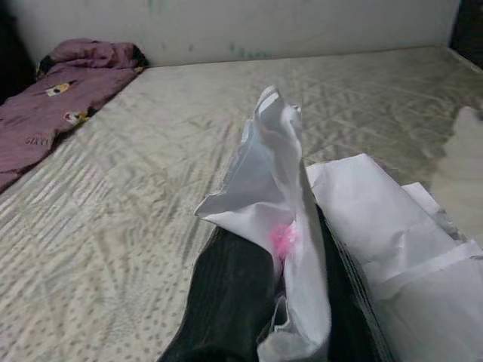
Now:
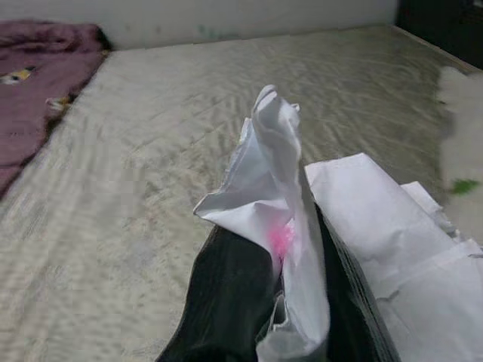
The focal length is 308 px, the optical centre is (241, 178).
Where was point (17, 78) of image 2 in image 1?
[58, 90]
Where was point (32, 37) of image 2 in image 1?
[82, 54]
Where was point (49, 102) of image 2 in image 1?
[68, 116]
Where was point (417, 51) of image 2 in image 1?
[464, 79]
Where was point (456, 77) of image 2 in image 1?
[473, 120]
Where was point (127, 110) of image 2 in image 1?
[129, 127]
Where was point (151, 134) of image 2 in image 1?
[136, 154]
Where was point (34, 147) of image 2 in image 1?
[38, 156]
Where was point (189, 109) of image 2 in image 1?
[182, 131]
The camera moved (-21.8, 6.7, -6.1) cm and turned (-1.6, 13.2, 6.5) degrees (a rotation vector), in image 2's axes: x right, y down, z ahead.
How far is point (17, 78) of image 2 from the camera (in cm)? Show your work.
In image 1: (58, 90)
Lens distortion: small
With the camera's turn undone = (58, 90) rotated by (1.6, -13.2, -6.5) degrees = (-70, 92)
Shift in x = -70 - 17 = -87 px
Pixels from centre = -70 - 241 = -311 px
Depth = (focal length · move right - pixels from centre · move ahead) / shift = (308 · (-21.8) - (-311) · (-6.1)) / (-87) = (-6714.4 - 1897.1) / (-87) = -8611.5 / (-87) = 99.0 cm
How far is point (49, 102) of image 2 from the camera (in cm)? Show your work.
In image 1: (68, 116)
Lens distortion: small
With the camera's turn undone = (68, 116) rotated by (1.6, -13.2, -6.5) degrees = (-51, 123)
Shift in x = -51 - 49 = -100 px
Pixels from centre = -51 - 241 = -292 px
Depth = (focal length · move right - pixels from centre · move ahead) / shift = (308 · (-21.8) - (-292) · (-6.1)) / (-100) = (-6714.4 - 1781.2) / (-100) = -8495.6 / (-100) = 85.0 cm
